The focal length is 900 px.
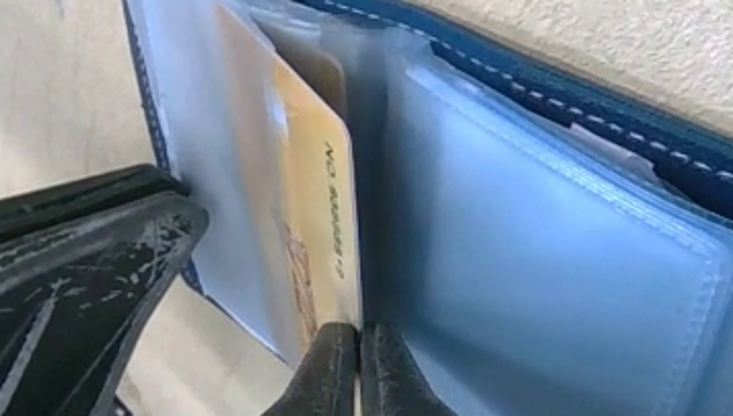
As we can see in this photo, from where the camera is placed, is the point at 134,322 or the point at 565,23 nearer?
the point at 565,23

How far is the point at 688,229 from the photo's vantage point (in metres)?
0.10

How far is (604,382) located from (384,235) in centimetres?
4.4

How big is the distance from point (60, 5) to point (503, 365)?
15.8 cm

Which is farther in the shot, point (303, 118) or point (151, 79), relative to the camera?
point (151, 79)

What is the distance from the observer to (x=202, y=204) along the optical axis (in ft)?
0.64

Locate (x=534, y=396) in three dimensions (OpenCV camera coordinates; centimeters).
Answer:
(2.6, 2.9, 13.5)

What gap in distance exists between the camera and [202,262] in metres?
0.21

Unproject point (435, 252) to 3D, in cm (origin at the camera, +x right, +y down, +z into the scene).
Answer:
(1.1, 0.7, 14.0)

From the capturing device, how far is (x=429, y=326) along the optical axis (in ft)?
0.49

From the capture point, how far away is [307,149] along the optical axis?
0.14 m

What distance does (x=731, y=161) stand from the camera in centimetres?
10.5

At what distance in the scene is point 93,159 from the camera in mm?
262

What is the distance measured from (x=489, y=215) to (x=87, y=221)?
9.2 centimetres

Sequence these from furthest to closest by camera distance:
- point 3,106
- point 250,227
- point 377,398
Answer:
point 3,106, point 250,227, point 377,398

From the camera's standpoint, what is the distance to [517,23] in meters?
0.12

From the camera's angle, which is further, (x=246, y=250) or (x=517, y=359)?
(x=246, y=250)

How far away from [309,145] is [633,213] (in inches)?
2.01

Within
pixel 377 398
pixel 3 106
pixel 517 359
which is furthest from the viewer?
pixel 3 106

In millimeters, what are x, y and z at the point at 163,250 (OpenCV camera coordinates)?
(-44, 9, 193)

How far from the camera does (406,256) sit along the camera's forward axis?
0.15m

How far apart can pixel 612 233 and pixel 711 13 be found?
0.095 feet

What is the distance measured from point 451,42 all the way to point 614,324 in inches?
1.83
